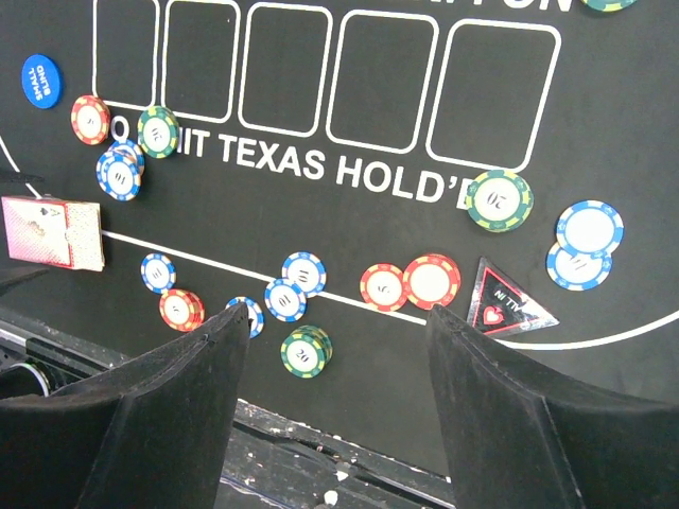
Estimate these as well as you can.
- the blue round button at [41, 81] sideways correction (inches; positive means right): -11
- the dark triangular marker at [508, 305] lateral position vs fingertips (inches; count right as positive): +5
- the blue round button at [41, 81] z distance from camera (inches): 16
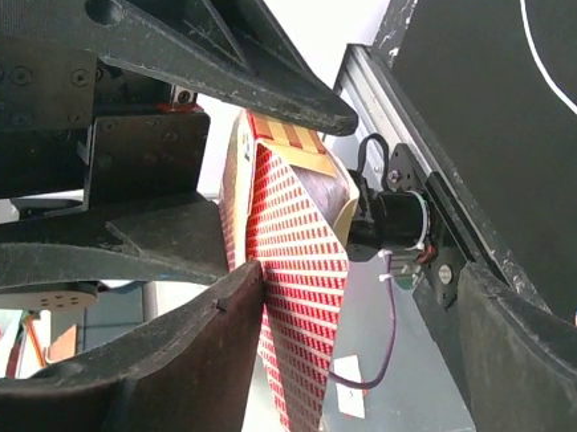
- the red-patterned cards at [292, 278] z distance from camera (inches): 5
